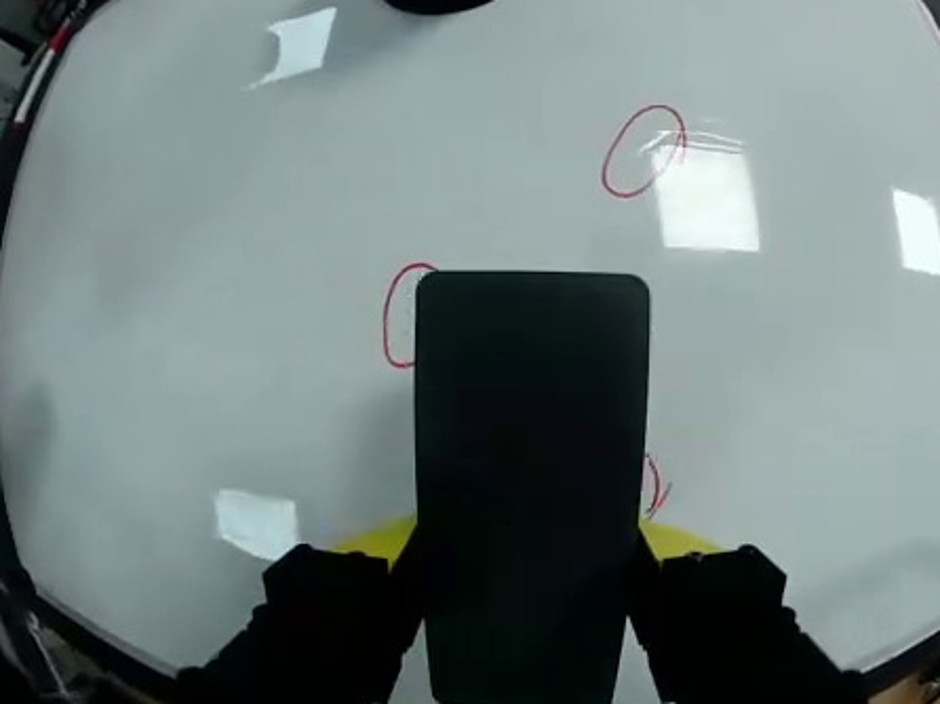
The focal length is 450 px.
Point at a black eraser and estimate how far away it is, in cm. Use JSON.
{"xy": [532, 418], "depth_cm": 8.6}
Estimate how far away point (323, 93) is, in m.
0.181
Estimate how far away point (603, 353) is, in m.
0.085
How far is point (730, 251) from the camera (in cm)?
17.8
